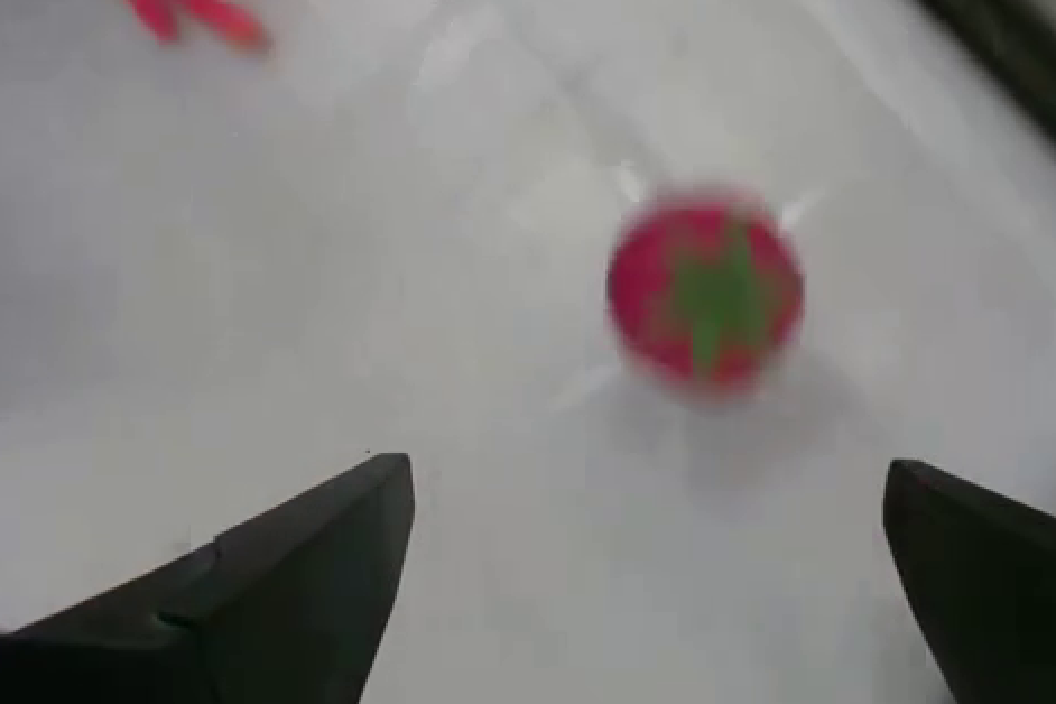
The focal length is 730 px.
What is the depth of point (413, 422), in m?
0.30
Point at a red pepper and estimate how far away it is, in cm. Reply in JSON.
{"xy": [214, 10], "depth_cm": 31.8}
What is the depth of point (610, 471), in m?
0.29
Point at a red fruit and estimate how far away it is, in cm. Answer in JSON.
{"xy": [707, 283], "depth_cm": 22.0}
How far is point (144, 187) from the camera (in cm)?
32.8
